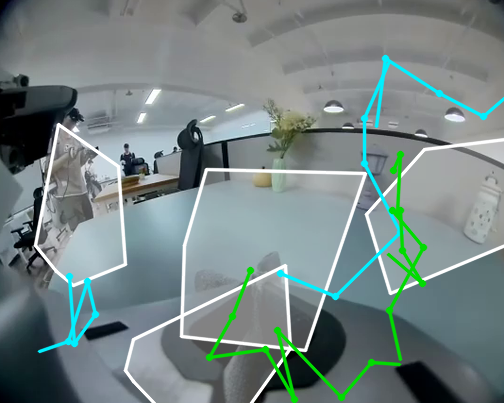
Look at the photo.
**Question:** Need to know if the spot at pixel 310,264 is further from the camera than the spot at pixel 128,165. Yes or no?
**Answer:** No

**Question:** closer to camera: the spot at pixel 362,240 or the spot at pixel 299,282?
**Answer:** spot at pixel 299,282

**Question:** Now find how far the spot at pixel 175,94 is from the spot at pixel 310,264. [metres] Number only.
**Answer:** 5.219

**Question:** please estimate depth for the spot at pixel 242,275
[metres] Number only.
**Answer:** 0.174

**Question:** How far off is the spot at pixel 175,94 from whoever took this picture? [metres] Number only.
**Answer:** 3.474

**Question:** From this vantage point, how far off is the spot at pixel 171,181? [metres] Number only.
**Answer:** 1.201

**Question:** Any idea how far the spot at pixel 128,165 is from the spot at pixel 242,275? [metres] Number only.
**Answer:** 3.615

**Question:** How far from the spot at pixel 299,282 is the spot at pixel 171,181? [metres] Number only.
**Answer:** 1.333

